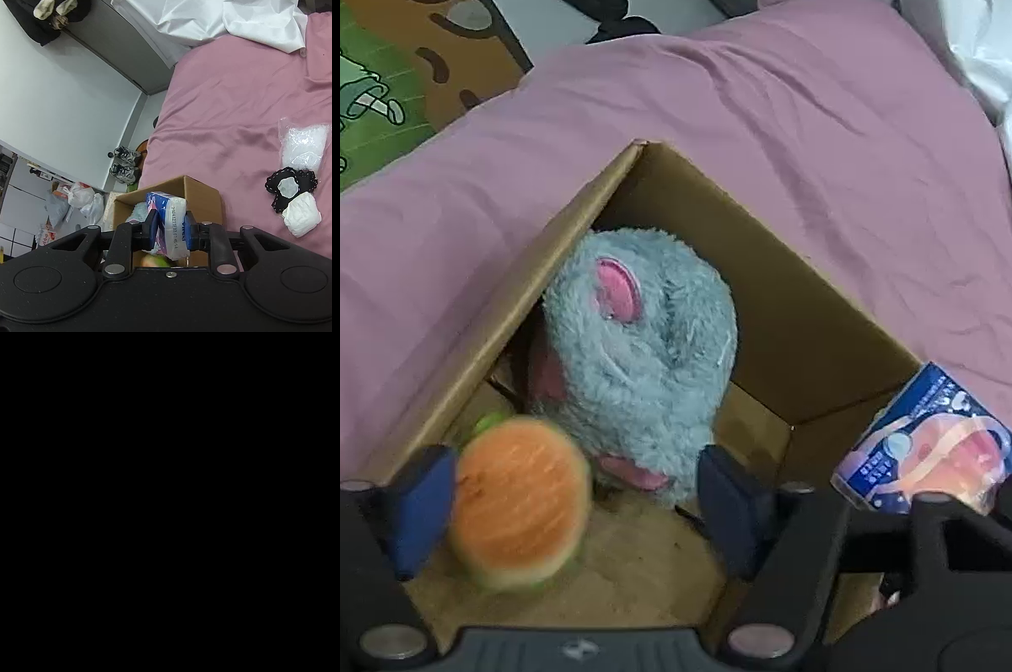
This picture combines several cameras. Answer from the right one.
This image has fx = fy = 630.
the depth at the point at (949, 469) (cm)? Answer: 17.0 centimeters
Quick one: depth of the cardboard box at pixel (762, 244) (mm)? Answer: 224 millimeters
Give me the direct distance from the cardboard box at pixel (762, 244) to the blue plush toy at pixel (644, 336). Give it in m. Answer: 0.055 meters
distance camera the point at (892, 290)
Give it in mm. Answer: 360 millimeters
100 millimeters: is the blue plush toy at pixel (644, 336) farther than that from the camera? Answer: yes
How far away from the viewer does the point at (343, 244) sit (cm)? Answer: 22.2 centimeters
